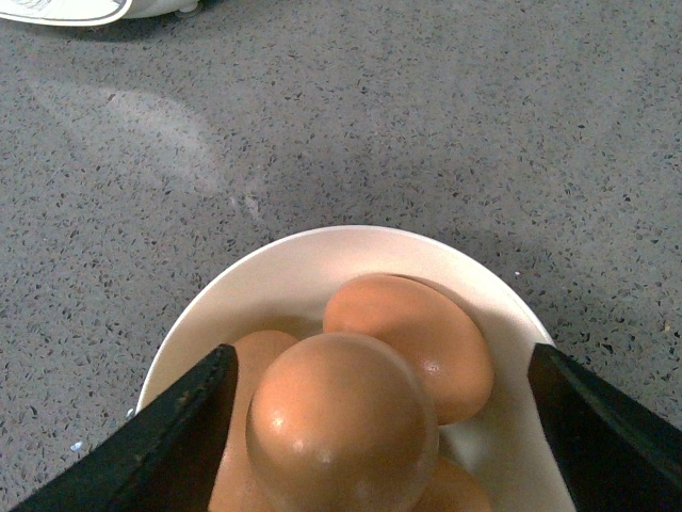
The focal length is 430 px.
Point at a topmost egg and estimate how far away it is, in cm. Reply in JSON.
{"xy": [396, 309], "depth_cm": 12.6}
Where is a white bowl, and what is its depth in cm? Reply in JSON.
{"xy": [280, 287], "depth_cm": 14.0}
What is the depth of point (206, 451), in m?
0.084
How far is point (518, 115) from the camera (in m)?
0.206
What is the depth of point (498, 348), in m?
0.126
